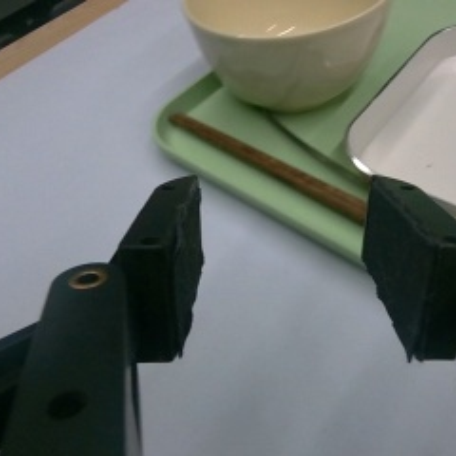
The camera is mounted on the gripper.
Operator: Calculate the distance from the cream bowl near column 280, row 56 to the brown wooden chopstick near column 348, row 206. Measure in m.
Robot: 0.082 m
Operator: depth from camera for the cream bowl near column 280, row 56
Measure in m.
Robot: 0.205 m
